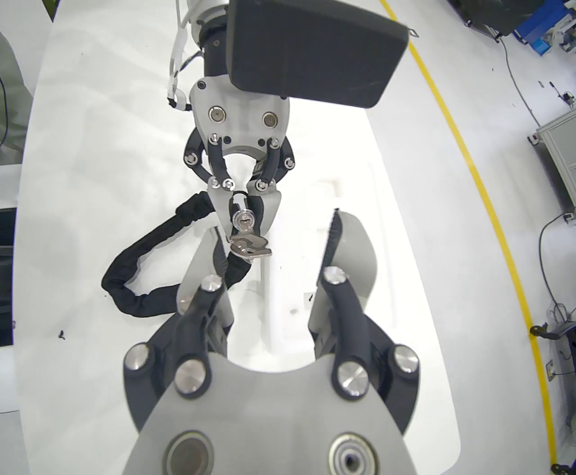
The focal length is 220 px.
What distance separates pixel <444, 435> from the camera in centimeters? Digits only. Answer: 31.5
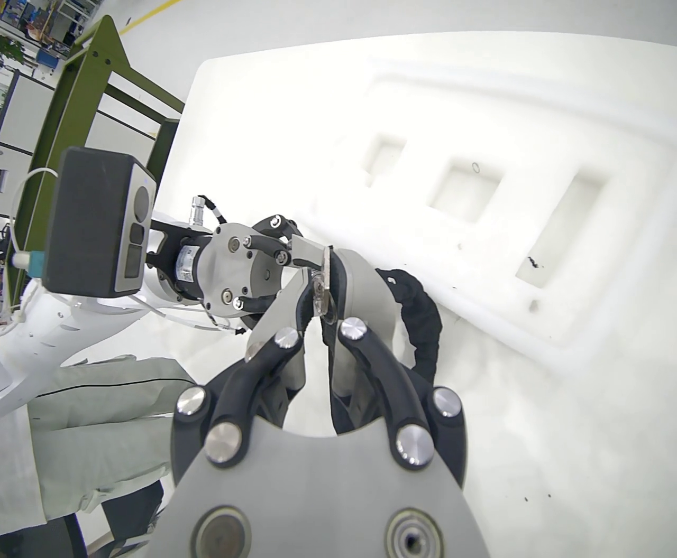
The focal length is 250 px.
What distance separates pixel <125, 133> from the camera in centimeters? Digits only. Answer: 136.9
